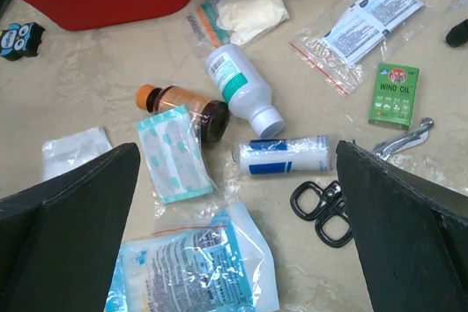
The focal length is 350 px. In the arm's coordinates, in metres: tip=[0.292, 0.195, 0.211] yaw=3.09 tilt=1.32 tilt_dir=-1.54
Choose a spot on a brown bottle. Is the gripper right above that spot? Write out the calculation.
Brown bottle: at (209, 114)
Going straight down, the gripper lands at: (304, 210)
Gap right in the image ≈ -0.077 m
Gap up in the image ≈ 0.087 m
Image right, in the arm's axes = (cos(yaw), sin(yaw)) = (cos(3.09), sin(3.09)) = (-0.999, 0.052)
Image up, in the arm's axes = (-sin(yaw), cos(yaw)) = (-0.052, -0.999)
Move = gap right * image right + gap up * image up = -0.077 * (-0.999, 0.052) + 0.087 * (-0.052, -0.999) = (0.072, -0.091) m
New position = tip + move = (0.292, 0.195) + (0.072, -0.091) = (0.364, 0.104) m
Length of the move = sqrt(0.072^2 + (-0.091)^2) = 0.116 m
Lined up (within 0.02 m)? 0.116 >= 0.02, so no
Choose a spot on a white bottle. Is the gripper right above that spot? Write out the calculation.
White bottle: at (246, 92)
Going straight down, the gripper lands at: (304, 210)
Gap right in the image ≈ -0.039 m
Gap up in the image ≈ 0.103 m
Image right, in the arm's axes = (cos(yaw), sin(yaw)) = (cos(3.09), sin(3.09)) = (-0.999, 0.052)
Image up, in the arm's axes = (-sin(yaw), cos(yaw)) = (-0.052, -0.999)
Move = gap right * image right + gap up * image up = -0.039 * (-0.999, 0.052) + 0.103 * (-0.052, -0.999) = (0.034, -0.105) m
New position = tip + move = (0.292, 0.195) + (0.034, -0.105) = (0.326, 0.090) m
Length of the move = sqrt(0.034^2 + (-0.105)^2) = 0.110 m
Lined up (within 0.02 m)? 0.110 >= 0.02, so no
